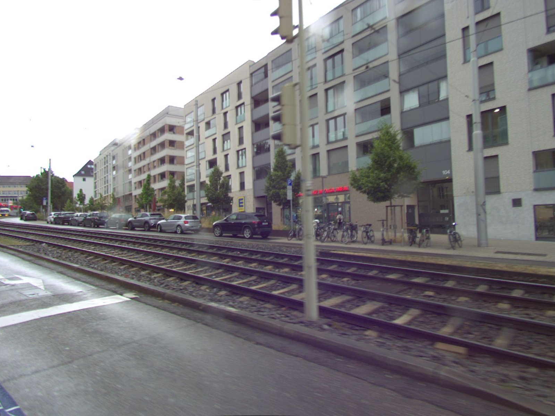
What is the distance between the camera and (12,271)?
7.56m

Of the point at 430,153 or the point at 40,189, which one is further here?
the point at 40,189

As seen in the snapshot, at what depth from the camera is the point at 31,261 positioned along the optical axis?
29.2 feet

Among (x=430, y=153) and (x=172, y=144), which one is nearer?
(x=430, y=153)

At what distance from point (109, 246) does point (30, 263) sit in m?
4.92

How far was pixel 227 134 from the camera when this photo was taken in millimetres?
46094

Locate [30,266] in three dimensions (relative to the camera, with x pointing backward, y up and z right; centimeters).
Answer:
(-820, -140, -608)

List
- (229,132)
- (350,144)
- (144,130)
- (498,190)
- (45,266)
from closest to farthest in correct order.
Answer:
(45,266) → (498,190) → (350,144) → (229,132) → (144,130)

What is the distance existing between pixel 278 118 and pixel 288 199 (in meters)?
21.2

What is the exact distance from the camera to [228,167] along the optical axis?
45992 mm

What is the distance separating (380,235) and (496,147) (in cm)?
944

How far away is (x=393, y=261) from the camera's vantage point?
9602 mm

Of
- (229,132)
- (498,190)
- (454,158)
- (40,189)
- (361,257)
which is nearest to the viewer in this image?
(361,257)

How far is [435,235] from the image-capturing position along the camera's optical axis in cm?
1931

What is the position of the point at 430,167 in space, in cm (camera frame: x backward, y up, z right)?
(-2532, 283, 1091)

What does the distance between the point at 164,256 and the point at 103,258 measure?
185 centimetres

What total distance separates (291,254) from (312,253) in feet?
2.31

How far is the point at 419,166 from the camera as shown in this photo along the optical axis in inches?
770

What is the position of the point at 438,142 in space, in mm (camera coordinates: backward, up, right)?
(-24806, 4468, 11218)

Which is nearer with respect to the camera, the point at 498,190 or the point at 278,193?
the point at 498,190

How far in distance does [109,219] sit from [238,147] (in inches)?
740

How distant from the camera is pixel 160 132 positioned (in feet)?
212

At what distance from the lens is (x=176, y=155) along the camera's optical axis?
6481cm
